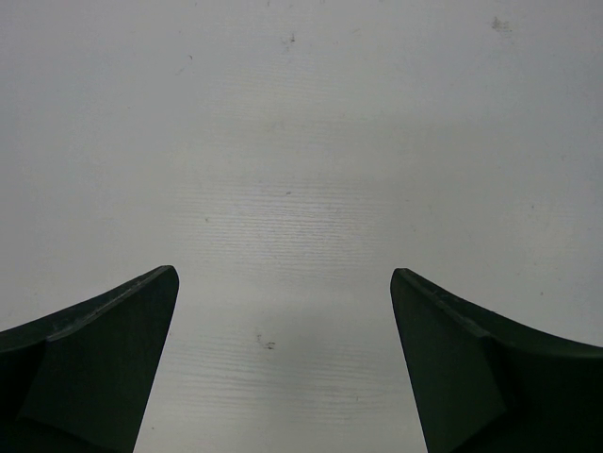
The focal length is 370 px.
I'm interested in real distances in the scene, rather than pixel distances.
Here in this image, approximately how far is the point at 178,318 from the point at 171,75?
0.717ft

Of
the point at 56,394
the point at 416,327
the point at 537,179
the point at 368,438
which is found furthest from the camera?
the point at 537,179

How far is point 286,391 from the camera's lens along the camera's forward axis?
29.9cm

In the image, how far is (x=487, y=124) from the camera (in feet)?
1.06

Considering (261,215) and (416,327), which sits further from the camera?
(261,215)

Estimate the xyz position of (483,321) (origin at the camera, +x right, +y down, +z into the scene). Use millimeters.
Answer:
(45, 22, 89)

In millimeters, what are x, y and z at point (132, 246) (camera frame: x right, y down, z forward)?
(-143, 12, 316)

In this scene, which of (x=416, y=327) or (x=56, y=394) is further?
(x=416, y=327)

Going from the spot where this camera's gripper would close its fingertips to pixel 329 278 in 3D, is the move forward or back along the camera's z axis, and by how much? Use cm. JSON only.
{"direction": "forward", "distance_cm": 16.1}

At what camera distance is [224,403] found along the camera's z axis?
29.9cm

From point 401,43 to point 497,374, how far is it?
33.5 centimetres

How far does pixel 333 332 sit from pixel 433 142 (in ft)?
0.61

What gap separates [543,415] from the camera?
0.199ft

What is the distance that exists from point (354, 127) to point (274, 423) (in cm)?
25.8

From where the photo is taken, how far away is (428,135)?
1.062 feet

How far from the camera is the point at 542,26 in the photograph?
33.4cm

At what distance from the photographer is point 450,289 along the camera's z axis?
1.007 feet

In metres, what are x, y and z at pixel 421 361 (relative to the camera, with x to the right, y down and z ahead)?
(0.039, 0.040, 0.114)

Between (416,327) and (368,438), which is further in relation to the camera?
(368,438)

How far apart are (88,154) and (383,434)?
1.144ft

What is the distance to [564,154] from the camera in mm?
319

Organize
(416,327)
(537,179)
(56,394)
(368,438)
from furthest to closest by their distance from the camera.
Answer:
(537,179)
(368,438)
(416,327)
(56,394)

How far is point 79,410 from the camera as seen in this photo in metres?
0.08

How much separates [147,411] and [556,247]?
369 millimetres

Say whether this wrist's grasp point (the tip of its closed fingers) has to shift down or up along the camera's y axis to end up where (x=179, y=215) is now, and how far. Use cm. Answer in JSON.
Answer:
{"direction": "up", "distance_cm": 3.1}

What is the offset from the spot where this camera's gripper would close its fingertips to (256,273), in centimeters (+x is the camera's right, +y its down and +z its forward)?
(-2.9, 1.7, 16.2)

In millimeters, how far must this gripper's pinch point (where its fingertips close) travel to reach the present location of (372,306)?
177
